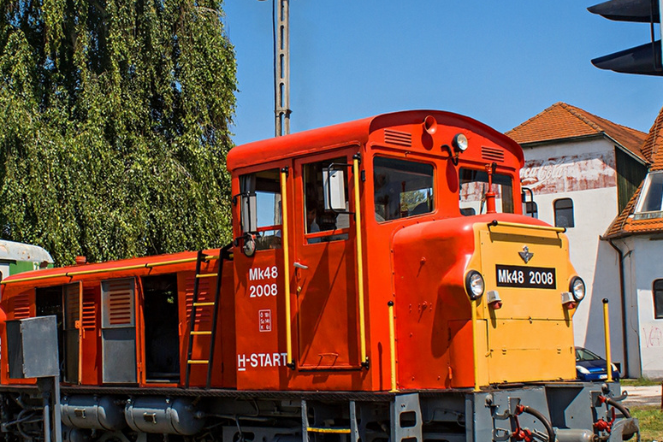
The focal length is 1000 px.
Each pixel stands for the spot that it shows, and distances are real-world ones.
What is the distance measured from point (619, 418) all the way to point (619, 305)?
26.4m

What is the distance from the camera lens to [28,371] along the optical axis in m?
9.71

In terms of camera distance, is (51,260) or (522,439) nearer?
(522,439)

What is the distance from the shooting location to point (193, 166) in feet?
80.0

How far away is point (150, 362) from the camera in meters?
12.3

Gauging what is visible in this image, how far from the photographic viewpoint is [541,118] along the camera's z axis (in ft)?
133

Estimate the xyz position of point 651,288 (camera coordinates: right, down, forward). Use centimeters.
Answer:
(1041, 221, 3427)

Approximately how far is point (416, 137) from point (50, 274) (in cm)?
601

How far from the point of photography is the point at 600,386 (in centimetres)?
1028

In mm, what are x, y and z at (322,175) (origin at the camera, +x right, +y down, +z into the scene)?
(-99, -438, 9681)

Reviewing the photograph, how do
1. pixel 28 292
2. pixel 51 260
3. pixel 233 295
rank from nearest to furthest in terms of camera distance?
pixel 233 295 → pixel 28 292 → pixel 51 260

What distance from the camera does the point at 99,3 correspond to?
946 inches

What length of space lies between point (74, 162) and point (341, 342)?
14186 millimetres

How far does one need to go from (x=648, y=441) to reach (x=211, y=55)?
14033 millimetres

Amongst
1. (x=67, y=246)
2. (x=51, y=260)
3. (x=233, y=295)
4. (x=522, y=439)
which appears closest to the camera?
(x=522, y=439)

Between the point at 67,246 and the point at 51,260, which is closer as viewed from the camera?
the point at 51,260

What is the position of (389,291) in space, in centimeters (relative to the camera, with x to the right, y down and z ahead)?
(54, 67, 953)

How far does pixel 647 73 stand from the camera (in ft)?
24.8

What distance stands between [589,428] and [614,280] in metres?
27.0

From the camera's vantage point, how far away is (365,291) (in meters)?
9.45

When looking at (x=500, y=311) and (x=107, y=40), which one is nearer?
(x=500, y=311)

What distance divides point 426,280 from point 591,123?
3091 cm

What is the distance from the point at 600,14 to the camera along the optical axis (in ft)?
25.0
